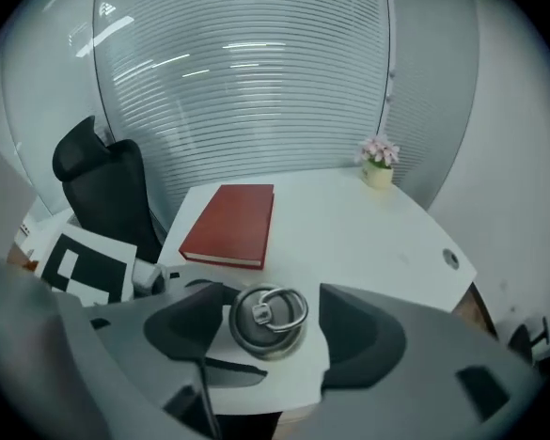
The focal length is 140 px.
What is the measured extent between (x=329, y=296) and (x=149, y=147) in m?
0.652

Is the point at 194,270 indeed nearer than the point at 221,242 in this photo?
Yes

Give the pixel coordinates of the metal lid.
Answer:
(268, 320)

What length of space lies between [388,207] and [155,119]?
2.627ft

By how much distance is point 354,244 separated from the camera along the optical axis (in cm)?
27.6

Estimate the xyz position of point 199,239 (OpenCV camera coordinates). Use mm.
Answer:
(-148, 39, 258)

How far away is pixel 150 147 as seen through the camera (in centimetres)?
37.7

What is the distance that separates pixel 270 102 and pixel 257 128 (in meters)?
0.099

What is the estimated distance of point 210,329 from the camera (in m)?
0.064

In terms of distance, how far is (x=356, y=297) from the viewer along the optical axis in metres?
0.061

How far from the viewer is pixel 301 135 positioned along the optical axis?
490 mm

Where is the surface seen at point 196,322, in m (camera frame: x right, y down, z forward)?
(-0.037, 0.050, 0.054)

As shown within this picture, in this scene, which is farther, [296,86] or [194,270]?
[296,86]

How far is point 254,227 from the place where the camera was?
28.5 cm

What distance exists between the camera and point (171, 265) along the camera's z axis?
257 millimetres

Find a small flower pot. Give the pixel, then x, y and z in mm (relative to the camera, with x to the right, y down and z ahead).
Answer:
(379,164), at (375, -197, 423)

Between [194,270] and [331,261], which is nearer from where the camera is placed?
[194,270]

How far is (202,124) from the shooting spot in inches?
15.31

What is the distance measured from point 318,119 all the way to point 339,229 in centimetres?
43.1
